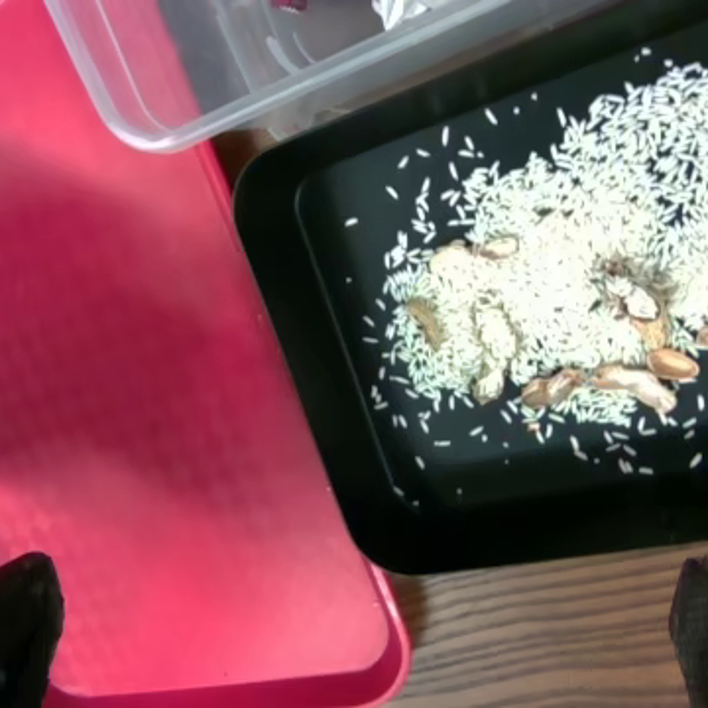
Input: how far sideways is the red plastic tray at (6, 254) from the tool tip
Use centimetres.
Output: left: 19.2 cm
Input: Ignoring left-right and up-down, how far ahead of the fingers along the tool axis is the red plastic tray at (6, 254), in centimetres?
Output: around 25.5 cm
